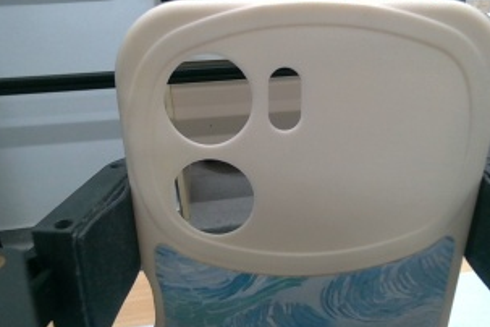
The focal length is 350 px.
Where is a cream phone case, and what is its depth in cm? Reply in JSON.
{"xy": [342, 157], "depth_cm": 7.3}
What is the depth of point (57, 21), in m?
1.102
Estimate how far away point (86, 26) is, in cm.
112.1
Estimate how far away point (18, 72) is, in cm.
113.7
